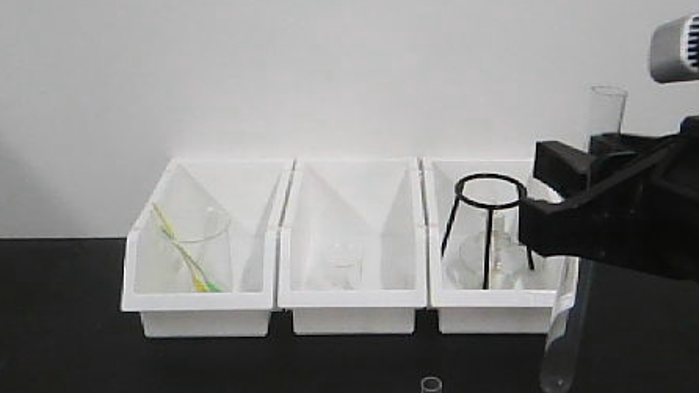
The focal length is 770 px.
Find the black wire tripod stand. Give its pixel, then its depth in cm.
(461, 198), 98.0 cm
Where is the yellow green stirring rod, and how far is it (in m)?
(201, 277), 0.903 m
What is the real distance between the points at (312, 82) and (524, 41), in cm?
25.9
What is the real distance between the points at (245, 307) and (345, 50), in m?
0.326
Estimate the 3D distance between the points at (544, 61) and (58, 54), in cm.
58.3
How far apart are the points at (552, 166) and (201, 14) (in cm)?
62.2
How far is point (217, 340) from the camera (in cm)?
82.7
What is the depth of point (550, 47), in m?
0.922
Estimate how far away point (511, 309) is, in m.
0.803
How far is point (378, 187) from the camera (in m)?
0.984
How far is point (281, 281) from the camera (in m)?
0.799
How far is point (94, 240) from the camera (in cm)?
102.3
